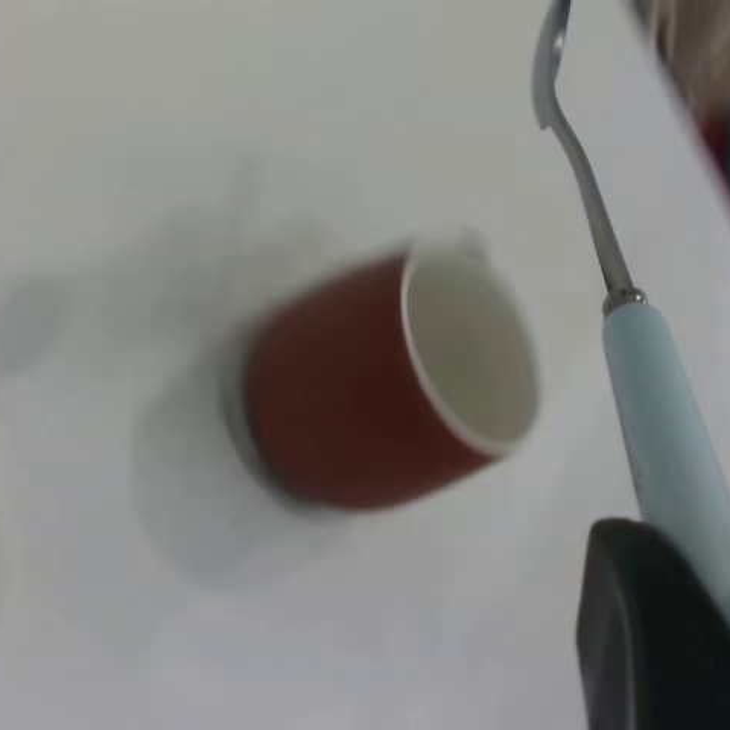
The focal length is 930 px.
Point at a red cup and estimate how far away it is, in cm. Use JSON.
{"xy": [390, 384], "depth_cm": 31.5}
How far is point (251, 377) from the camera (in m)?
0.364
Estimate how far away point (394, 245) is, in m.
0.482
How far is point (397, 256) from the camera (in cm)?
33.6
